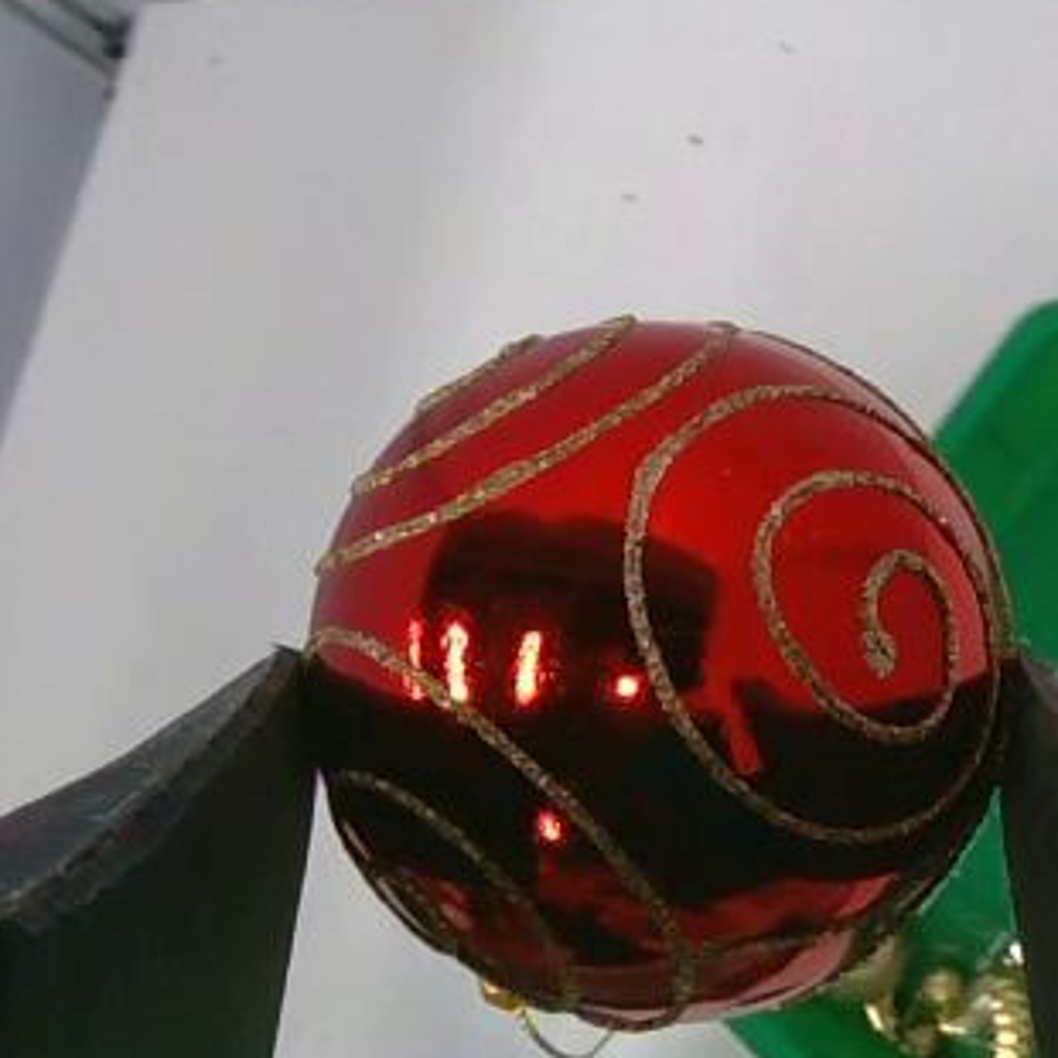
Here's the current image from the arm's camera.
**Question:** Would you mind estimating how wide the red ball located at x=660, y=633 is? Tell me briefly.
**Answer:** 6.8 centimeters wide.

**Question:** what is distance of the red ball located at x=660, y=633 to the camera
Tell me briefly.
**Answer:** Roughly 11.7 centimeters from the viewpoint.

